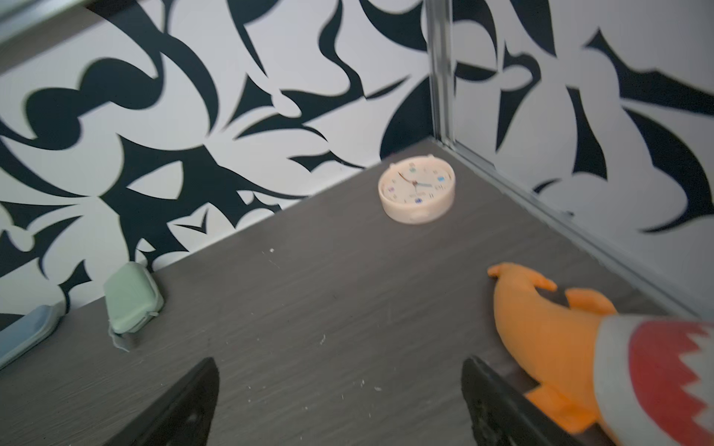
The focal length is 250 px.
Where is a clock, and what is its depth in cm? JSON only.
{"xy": [417, 183], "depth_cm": 42.6}
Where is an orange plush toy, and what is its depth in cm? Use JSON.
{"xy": [623, 370], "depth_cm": 16.1}
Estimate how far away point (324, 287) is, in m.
0.388
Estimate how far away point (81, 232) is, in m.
0.524
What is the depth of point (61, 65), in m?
0.378
